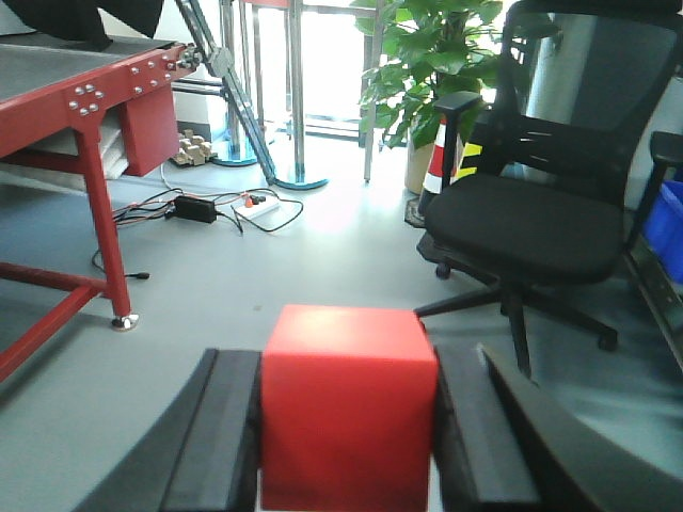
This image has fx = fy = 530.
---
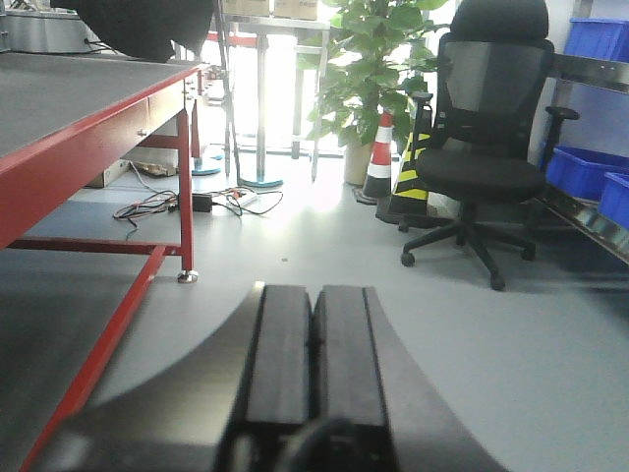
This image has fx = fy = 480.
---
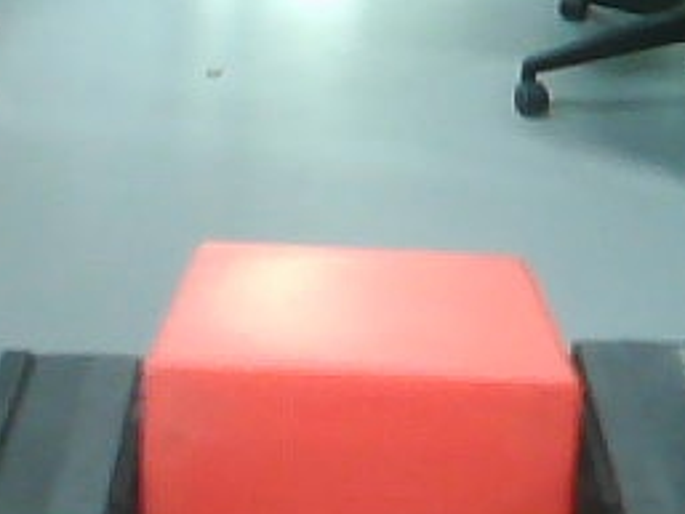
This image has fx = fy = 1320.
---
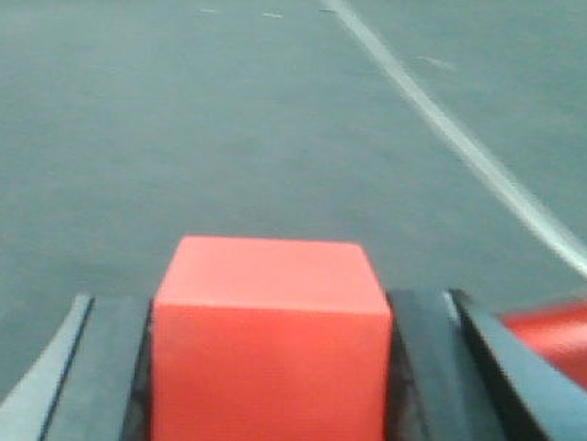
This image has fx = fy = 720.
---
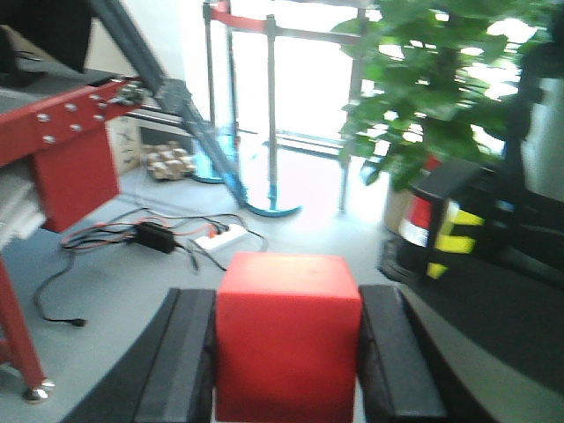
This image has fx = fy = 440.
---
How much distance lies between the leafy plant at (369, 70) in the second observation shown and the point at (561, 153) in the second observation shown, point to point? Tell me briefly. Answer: About 1.07 m apart.
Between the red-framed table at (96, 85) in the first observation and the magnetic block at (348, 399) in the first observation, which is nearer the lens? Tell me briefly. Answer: The magnetic block, it seems.
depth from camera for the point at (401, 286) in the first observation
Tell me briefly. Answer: Roughly 1.89 m from the viewpoint.
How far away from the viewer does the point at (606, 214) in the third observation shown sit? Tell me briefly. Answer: Its depth is about 1.92 m.
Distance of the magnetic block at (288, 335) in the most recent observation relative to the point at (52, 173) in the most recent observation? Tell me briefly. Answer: My estimate is 1.19 m.
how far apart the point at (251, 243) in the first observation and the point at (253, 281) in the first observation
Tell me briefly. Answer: Straight line: 0.26 m.
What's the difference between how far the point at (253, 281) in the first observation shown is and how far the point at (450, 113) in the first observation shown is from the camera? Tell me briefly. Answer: 0.44 m farther.
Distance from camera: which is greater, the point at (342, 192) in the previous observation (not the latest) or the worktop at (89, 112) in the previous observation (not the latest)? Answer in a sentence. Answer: The worktop at (89, 112) in the previous observation (not the latest) is further.
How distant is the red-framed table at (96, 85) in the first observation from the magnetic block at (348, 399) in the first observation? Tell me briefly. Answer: I'd say 1.47 m.
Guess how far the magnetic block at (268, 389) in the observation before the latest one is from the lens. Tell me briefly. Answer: The depth is 0.11 m.
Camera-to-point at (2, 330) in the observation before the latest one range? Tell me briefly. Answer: 0.52 m, roughly.
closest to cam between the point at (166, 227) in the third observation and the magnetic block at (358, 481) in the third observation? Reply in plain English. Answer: Looks like the magnetic block at (358, 481) in the third observation.
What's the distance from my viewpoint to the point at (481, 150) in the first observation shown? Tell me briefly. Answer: 1.76 m or so.
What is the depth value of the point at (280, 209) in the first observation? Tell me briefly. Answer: Its depth is about 2.38 m.
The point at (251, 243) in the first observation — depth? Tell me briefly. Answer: Around 2.12 m.
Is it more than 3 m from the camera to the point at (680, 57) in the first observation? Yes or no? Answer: no
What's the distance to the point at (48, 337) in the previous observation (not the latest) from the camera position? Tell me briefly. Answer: It's 0.52 m away.
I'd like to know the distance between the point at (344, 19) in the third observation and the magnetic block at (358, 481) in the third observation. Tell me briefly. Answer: The distance is about 2.34 m.
